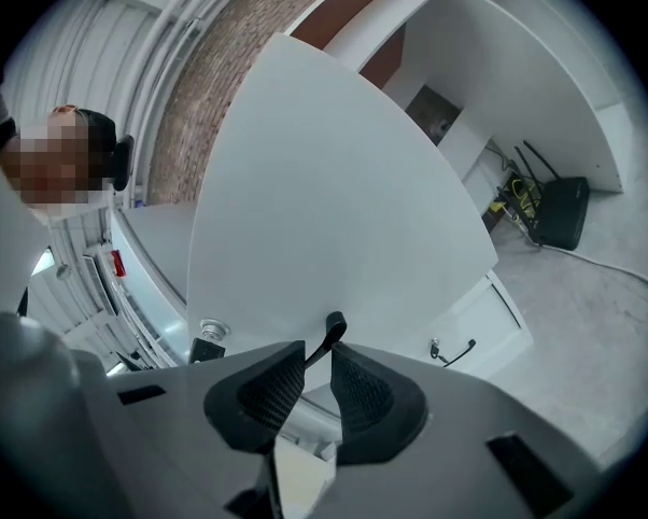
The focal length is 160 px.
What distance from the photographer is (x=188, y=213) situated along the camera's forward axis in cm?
78.4

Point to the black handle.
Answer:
(336,324)

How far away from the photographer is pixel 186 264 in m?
0.554

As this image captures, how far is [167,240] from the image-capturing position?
0.561 meters

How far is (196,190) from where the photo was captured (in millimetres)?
943

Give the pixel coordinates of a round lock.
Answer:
[210,331]

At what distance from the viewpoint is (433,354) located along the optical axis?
10.36 inches

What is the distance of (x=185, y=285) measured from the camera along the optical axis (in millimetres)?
488

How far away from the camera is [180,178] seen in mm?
952

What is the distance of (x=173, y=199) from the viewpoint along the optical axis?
104.3 cm
